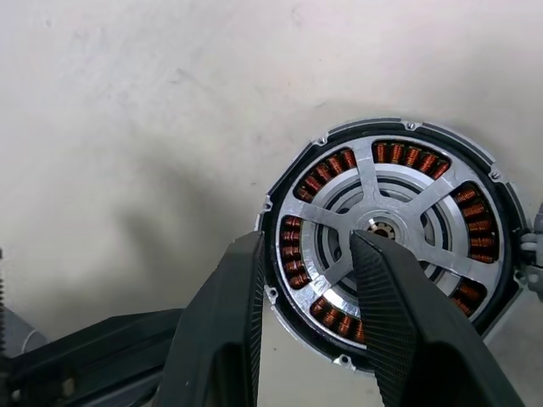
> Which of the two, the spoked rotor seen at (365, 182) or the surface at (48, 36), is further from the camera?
The surface at (48, 36).
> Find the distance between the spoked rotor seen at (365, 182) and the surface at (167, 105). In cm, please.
Somewhere around 13.1 cm.
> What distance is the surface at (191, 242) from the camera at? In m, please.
Maybe 0.170 m.
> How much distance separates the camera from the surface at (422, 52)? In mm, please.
I'd say 147 mm.
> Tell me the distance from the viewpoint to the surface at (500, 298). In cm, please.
Its depth is about 10.2 cm.
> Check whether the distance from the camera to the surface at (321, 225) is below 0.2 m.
yes
